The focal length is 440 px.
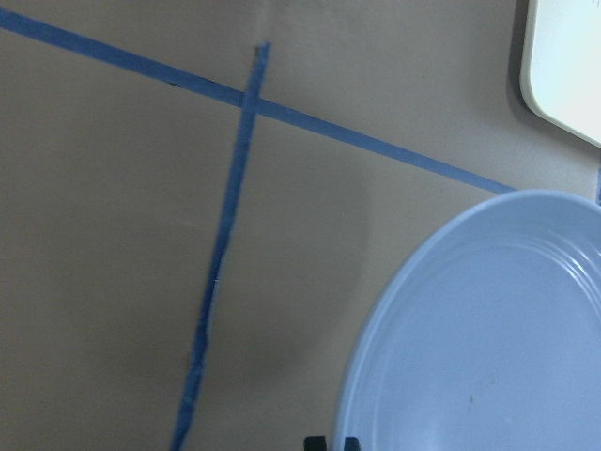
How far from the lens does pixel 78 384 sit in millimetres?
232

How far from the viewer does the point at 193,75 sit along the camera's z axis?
10.19 inches

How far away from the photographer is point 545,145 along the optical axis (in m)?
0.418

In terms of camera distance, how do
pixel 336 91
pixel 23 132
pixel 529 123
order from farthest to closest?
pixel 529 123 → pixel 336 91 → pixel 23 132

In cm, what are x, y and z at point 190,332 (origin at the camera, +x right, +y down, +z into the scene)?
(-6.6, 6.2, 26.0)

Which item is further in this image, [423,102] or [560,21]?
[560,21]

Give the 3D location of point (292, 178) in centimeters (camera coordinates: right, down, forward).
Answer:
(-0.6, -3.3, 29.1)

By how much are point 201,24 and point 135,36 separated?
0.131 feet

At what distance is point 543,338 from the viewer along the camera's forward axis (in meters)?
0.205

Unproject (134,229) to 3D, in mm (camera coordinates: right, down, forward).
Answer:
(-93, 1, 245)

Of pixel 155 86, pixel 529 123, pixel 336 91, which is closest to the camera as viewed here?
pixel 155 86

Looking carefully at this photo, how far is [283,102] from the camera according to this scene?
0.287m

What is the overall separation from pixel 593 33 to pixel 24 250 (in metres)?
0.546

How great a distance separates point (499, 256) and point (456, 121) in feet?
0.647

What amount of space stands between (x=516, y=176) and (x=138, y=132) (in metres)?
0.326

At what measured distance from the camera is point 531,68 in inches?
15.70

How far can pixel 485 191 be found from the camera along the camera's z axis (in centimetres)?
38.0

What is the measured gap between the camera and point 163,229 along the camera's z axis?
0.827 feet

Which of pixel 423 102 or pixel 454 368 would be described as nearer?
pixel 454 368

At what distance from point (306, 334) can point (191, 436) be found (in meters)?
0.094

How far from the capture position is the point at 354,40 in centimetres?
31.3

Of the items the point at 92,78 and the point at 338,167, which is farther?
the point at 338,167

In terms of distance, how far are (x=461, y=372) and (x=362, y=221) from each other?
14.5cm
